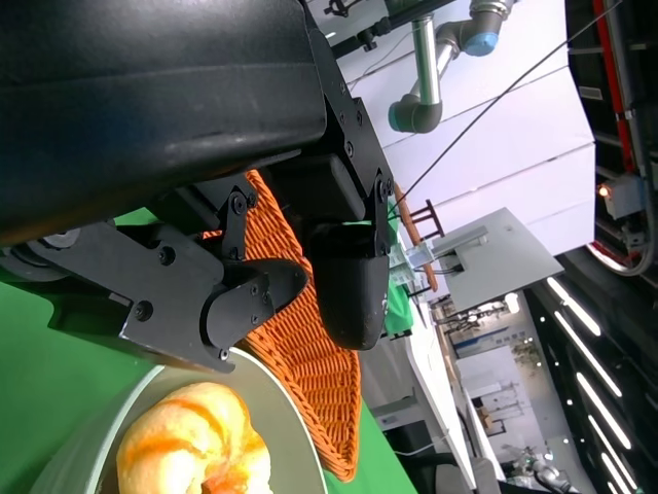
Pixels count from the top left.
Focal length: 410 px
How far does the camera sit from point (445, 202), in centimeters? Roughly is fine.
208 cm

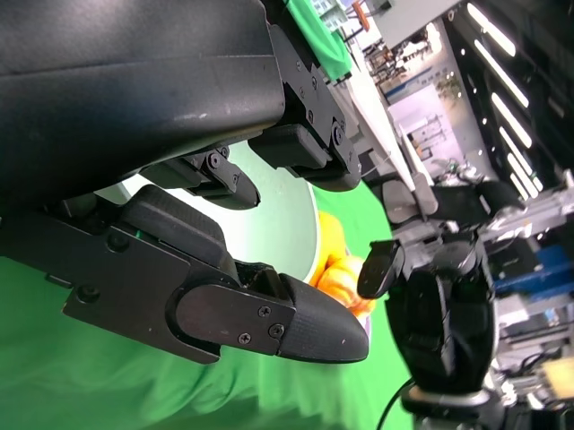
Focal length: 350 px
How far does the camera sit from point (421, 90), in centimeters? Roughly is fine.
489 cm

